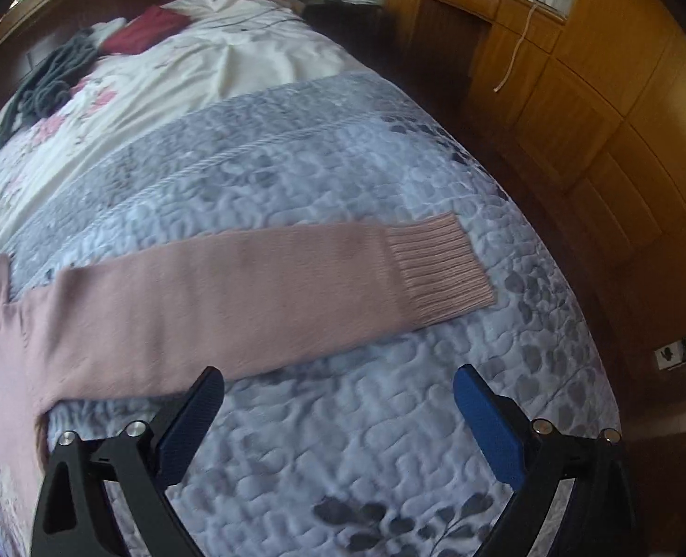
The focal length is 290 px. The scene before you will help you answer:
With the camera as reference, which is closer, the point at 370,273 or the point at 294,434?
the point at 294,434

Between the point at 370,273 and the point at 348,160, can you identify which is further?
the point at 348,160

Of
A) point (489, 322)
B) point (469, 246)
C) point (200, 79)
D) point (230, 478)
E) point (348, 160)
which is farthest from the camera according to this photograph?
point (200, 79)

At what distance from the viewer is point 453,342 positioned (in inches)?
8.04

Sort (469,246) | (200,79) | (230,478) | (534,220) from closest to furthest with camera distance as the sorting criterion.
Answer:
(230,478), (469,246), (200,79), (534,220)

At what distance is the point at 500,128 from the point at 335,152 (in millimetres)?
1249

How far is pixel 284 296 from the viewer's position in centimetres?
21.2

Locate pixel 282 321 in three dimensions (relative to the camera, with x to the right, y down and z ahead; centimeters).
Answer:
(-4.5, 3.2, 20.4)

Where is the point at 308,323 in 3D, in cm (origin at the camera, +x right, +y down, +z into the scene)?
(-2.5, 3.3, 20.5)

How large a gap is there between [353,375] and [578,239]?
122.8 cm

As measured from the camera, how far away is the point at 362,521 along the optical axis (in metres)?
0.143

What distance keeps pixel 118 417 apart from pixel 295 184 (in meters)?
0.271

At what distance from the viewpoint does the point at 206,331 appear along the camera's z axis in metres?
0.199

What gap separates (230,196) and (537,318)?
30.9cm

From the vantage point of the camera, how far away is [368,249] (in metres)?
0.235

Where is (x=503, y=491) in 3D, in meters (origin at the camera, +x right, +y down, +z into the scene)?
(0.126, 0.164, 0.149)

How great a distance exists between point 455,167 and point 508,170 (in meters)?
1.130

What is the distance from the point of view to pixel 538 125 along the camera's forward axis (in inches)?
34.20

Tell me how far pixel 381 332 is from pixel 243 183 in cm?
19.2

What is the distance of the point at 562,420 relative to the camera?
0.168m

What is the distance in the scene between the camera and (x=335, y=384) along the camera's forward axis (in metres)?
0.189

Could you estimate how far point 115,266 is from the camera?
20.9 centimetres

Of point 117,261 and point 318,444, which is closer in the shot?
point 318,444
